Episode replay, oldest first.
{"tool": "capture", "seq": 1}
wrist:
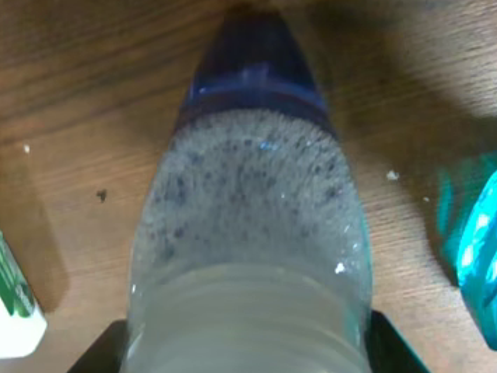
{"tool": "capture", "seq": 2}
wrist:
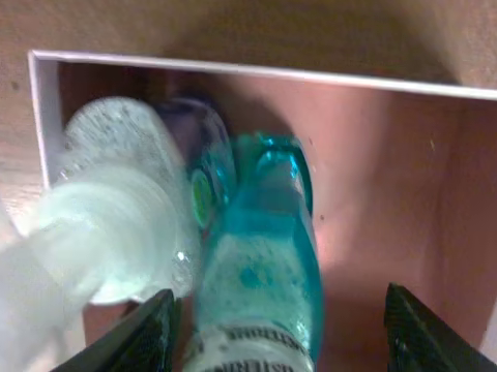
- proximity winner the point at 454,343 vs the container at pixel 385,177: point at 454,343
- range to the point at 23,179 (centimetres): 24.9
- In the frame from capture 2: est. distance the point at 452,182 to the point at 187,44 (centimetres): 17.8
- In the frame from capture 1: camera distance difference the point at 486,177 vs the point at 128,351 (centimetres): 11.1
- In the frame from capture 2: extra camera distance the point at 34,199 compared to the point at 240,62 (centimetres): 5.2
